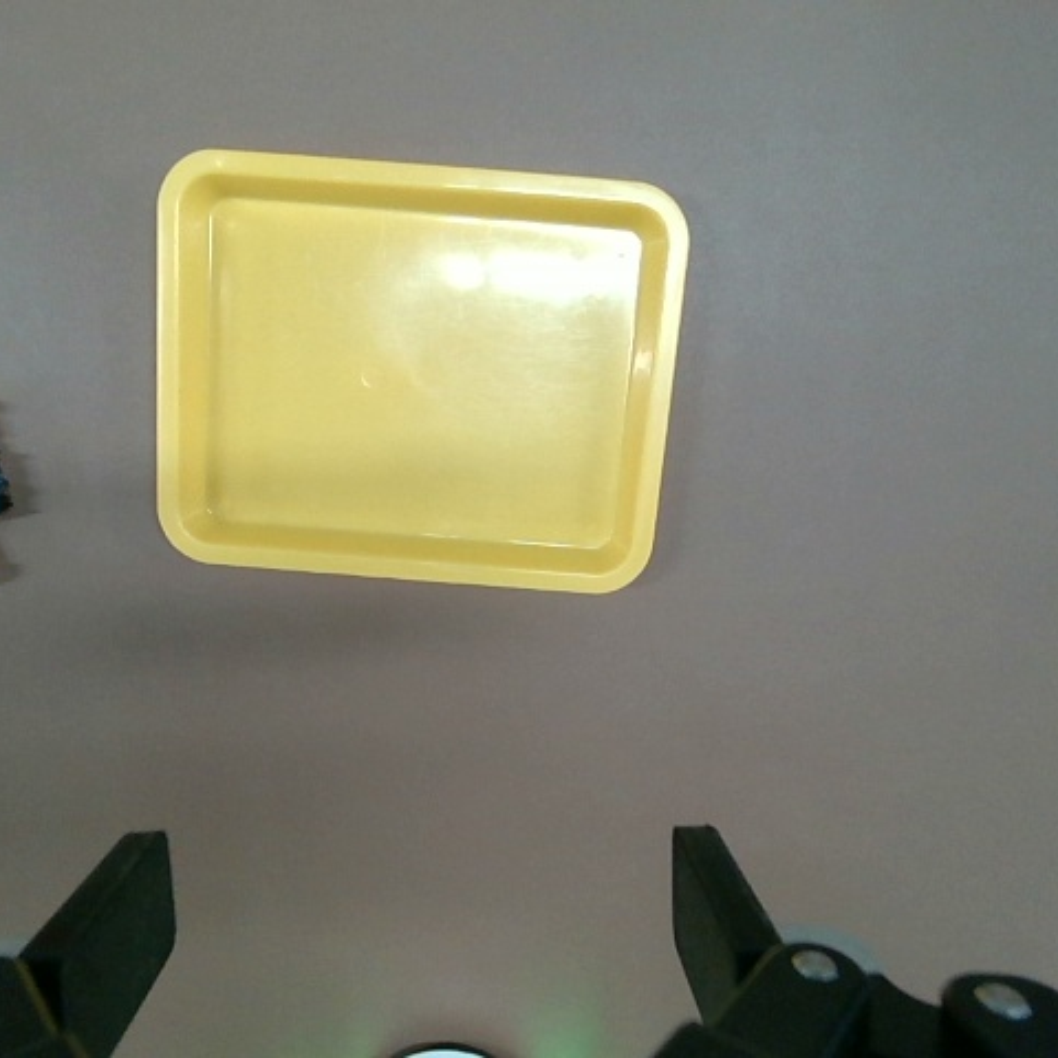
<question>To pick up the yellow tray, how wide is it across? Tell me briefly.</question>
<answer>Close to 329 mm.</answer>
